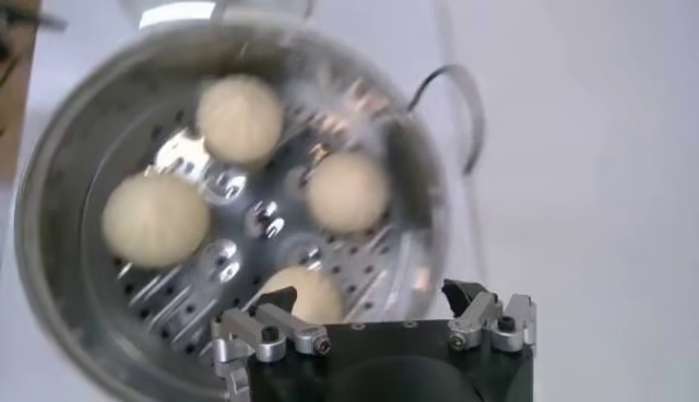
[request] What distance is the spot at pixel (470, 85) from the camera at? Roughly is fine.
[reply] 0.60 m.
[request] in the picture how much farther away the spot at pixel (370, 239) is than the spot at pixel (37, 237)
Roughly is fine.
[reply] 0.13 m.
[request] Please report the distance between the lens and the buns seen at (348, 190). Roughly is fine.
[reply] 0.30 m.
[request] Please tell me whether the spot at pixel (196, 121) or the spot at pixel (18, 97) is farther from the camera.
[reply] The spot at pixel (18, 97).
[request] what is distance of the spot at pixel (119, 71) to the camera
Roughly is fine.
[reply] 0.26 m.
[request] Estimate depth: the spot at pixel (294, 142). Roughly is fine.
[reply] 0.36 m.
